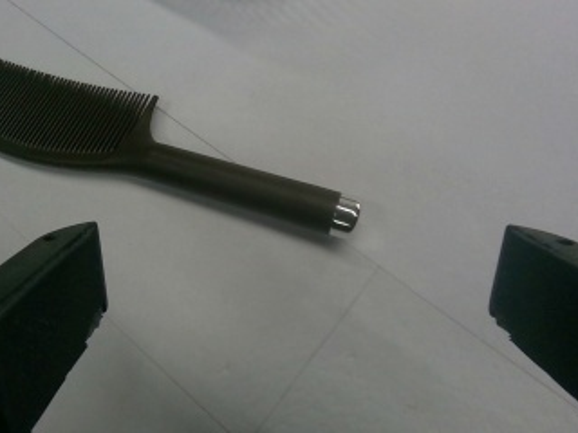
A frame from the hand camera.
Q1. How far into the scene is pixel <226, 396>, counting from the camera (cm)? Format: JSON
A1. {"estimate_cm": 15.9}

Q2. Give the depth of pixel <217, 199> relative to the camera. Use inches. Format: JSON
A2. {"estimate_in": 7.0}

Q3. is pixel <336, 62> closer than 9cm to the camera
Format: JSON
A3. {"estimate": false}

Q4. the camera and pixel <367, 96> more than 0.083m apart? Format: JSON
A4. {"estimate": true}

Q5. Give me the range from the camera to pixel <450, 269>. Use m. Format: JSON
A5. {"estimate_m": 0.177}

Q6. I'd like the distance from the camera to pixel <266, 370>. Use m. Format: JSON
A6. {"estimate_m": 0.162}

